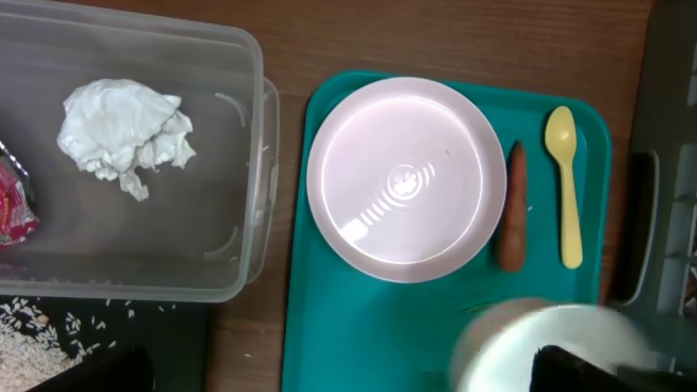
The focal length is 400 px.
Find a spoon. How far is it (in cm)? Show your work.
Position in the image: (558, 133)
Edge pixels: (559, 107), (567, 267)
Apparent span = √((567 − 559)² + (267 − 107)²) = 160 px
Real span ≈ 15.8 cm
Distance = focal length × real span / apparent span = 400 × 15.8 / 160 = 39.5 cm
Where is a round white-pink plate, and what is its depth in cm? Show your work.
Position in the image: (406, 170)
Edge pixels: (406, 78), (406, 282)
Apparent span = 282 − 78 = 204 px
Real span ≈ 18.8 cm
Distance = focal length × real span / apparent span = 400 × 18.8 / 204 = 36.9 cm
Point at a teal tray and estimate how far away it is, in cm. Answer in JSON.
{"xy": [373, 329], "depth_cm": 38.2}
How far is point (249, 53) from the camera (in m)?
0.270
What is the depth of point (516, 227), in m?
0.373
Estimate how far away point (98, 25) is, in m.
0.272
